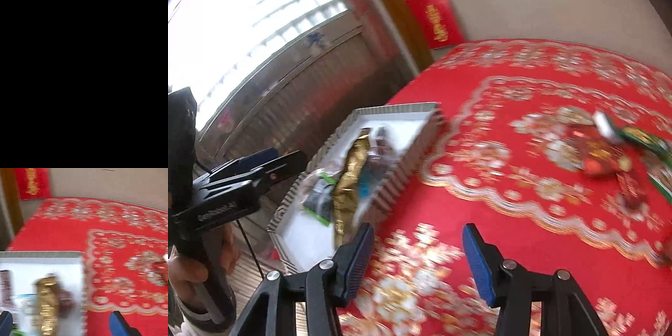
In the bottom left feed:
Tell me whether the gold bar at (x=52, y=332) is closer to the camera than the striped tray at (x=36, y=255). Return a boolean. True
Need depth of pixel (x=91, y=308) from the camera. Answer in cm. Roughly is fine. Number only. 25
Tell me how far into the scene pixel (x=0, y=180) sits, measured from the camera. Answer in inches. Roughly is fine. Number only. 21
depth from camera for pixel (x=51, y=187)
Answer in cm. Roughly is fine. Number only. 67
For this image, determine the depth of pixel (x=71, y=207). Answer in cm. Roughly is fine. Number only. 59
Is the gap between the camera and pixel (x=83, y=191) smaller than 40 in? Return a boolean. True
